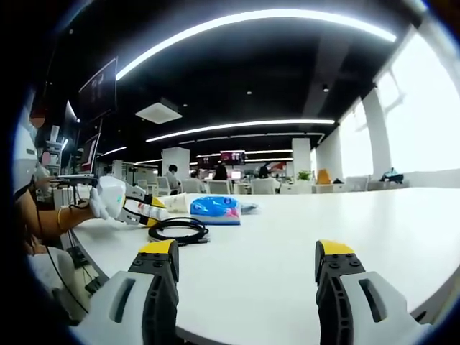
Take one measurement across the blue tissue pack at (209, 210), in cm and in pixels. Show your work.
Physical size ≈ 13.6 cm
Endpoints: (190, 210), (240, 210)
Apparent size = 240 - 190 = 50 px
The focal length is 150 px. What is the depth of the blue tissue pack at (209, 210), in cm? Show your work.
Depth = focal length * physical size / apparent size = 150 * 13.6 / 50 = 40.8 cm
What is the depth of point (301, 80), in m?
2.454
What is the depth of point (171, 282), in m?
0.065
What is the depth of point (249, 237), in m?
0.289
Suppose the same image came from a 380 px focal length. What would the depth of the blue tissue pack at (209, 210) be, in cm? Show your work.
Depth = focal length * physical size / apparent size = 380 * 13.6 / 50 = 103.4 cm
